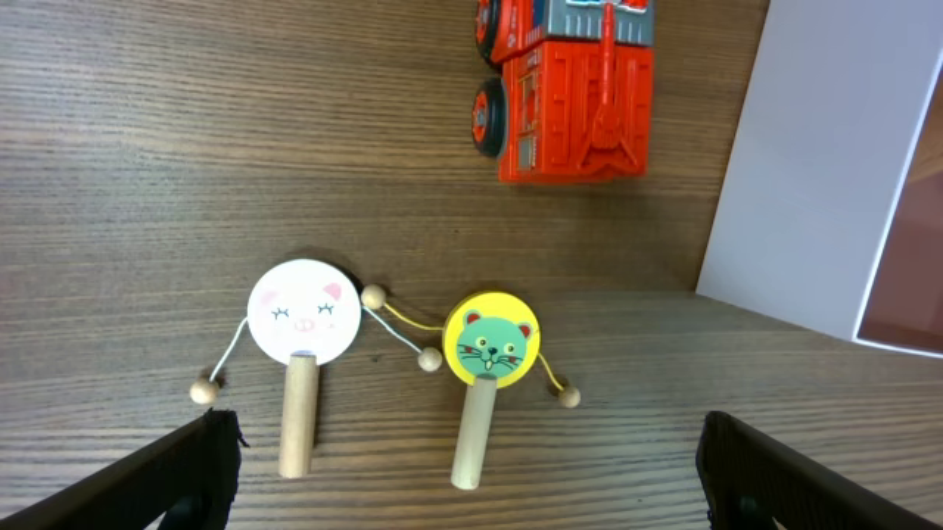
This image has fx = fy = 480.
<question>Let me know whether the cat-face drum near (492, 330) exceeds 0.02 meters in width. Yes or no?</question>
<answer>yes</answer>
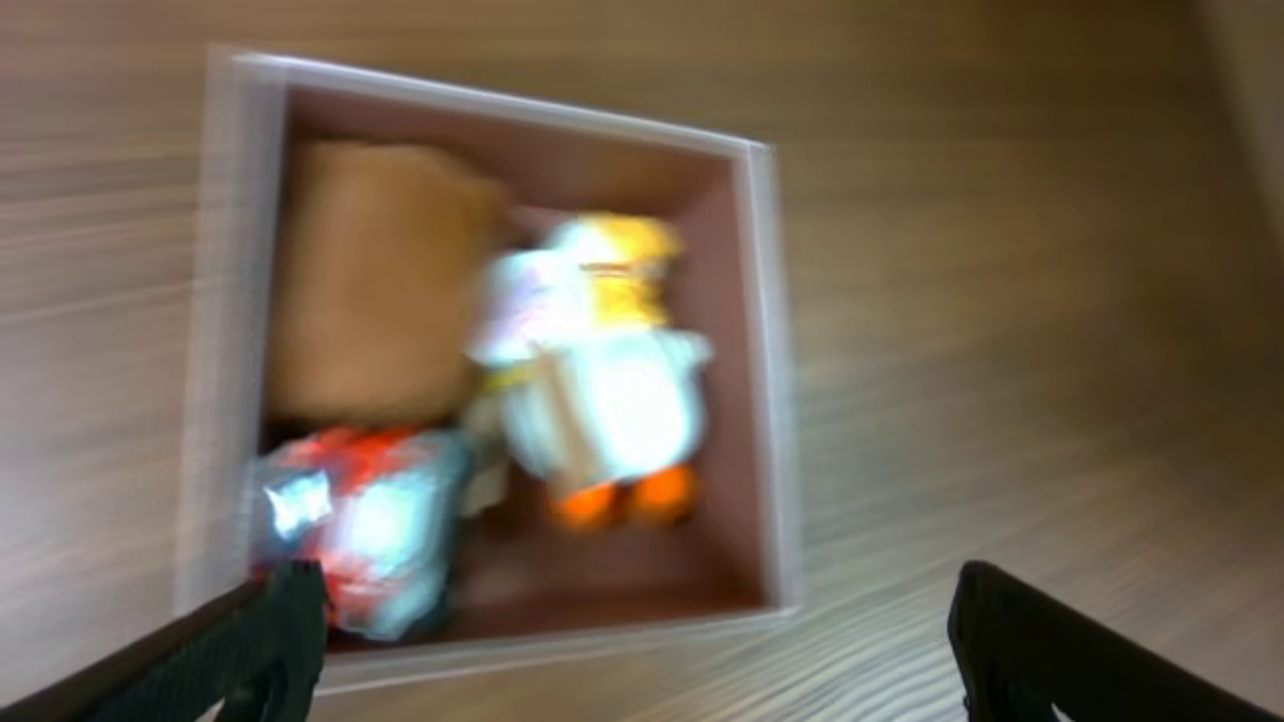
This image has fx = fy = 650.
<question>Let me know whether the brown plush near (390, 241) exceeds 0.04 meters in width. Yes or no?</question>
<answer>yes</answer>
